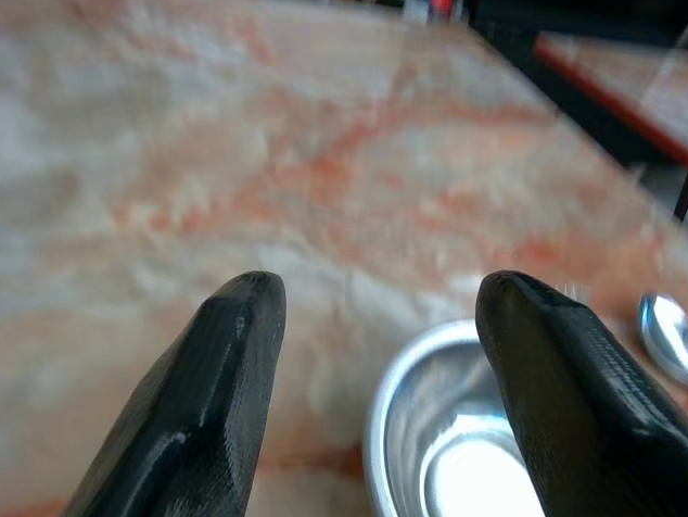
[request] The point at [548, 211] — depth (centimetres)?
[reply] about 36.5 centimetres
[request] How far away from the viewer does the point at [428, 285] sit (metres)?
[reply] about 0.275 metres
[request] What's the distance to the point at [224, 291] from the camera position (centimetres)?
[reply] about 8.3 centimetres
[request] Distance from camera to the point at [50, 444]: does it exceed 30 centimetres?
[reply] no
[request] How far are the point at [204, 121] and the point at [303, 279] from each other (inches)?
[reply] about 8.0 inches
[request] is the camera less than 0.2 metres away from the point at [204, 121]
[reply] no
